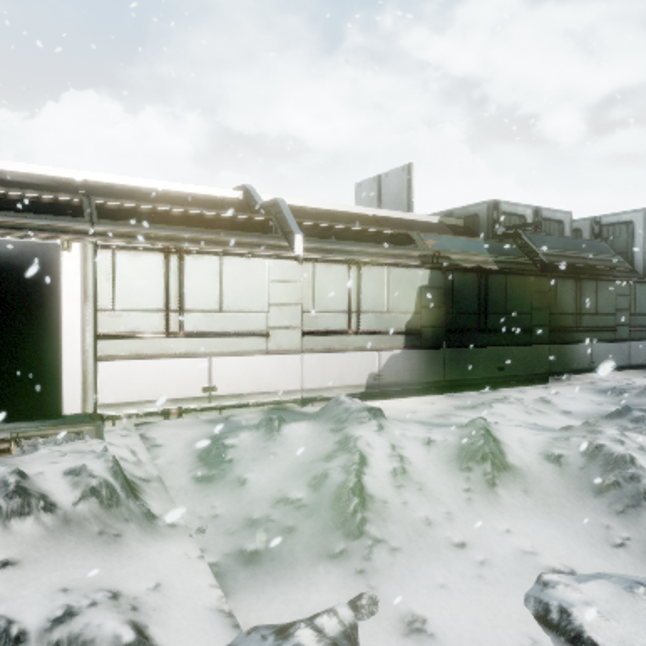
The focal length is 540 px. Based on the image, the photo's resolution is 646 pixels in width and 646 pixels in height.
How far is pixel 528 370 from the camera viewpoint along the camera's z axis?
1341cm

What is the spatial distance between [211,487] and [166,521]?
82 centimetres

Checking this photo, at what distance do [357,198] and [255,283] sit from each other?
508 inches

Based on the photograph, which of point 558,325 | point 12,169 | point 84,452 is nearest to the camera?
point 84,452

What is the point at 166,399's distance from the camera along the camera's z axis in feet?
29.5

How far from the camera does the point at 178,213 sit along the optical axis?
10.9m

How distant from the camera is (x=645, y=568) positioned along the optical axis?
5.58 metres

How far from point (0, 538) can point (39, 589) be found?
2.37 ft

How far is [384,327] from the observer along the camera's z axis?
36.7 ft

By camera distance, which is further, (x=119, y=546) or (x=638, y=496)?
(x=638, y=496)

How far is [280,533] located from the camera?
5.65 meters

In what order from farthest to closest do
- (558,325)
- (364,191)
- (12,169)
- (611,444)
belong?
(364,191)
(558,325)
(12,169)
(611,444)

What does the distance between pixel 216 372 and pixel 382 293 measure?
12.6 feet

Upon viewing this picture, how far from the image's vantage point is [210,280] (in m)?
9.32

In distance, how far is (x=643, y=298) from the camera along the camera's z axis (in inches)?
625

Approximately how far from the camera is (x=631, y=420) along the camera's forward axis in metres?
9.88

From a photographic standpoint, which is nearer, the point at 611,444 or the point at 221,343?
the point at 611,444

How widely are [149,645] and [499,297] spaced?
35.6 feet

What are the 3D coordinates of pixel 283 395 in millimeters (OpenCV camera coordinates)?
(-732, 1369, 10063)

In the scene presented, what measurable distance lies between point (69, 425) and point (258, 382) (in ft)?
10.6

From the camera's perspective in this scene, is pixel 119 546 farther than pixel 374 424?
No

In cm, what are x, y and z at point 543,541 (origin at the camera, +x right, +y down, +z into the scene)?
(243, 241, 585)

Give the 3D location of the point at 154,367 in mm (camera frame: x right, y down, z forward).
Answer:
(-2772, 734, 8888)
